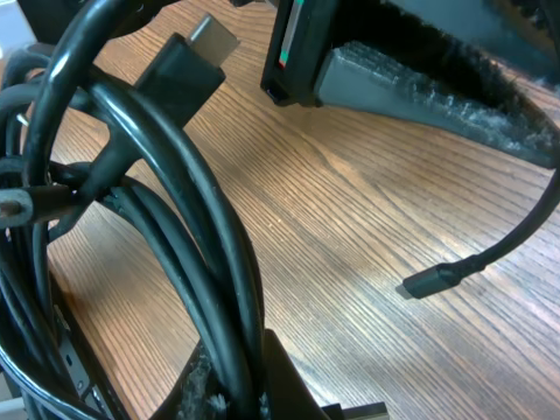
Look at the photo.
**Question:** Less than 20 centimetres from the camera: is that where pixel [435, 310] is?
**Answer:** no

**Question:** Checking: how far is pixel [400, 391] from my camera right now? Use cm.
**Answer:** roughly 30.5 centimetres

**Question:** How far is pixel [431, 165] from where the picture was taken? Use cm.
**Answer:** roughly 32.9 centimetres

**Question:** How far is pixel [375, 321] from where the picture was taken? Use cm.
**Answer:** roughly 32.4 centimetres

**Question:** Please tell me the depth of pixel [501, 292] as seen from the camera. Use cm.
**Answer:** roughly 29.1 centimetres

**Question:** What distance is pixel [345, 275] from the camera at? Use cm.
**Answer:** roughly 34.2 centimetres

